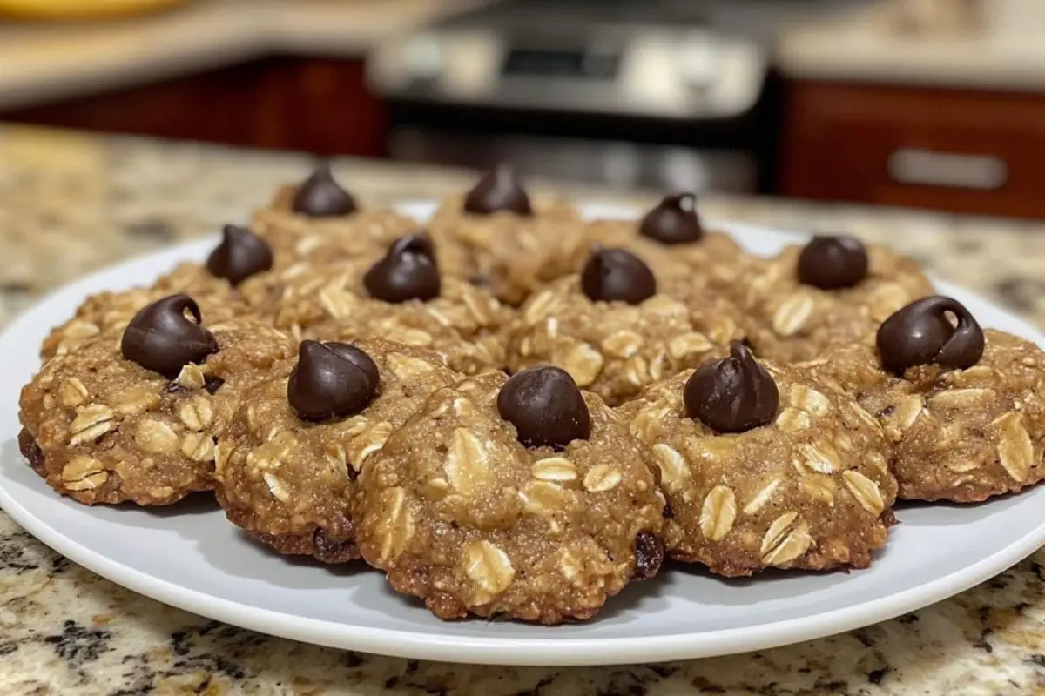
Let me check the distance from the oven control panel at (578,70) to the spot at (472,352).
The real-world distance between the oven control panel at (578,70) and the spot at (472,352) is approximately 142cm.
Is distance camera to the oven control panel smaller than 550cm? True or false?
true
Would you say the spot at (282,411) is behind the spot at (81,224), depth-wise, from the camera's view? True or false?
false
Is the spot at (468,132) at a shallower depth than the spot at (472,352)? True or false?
false
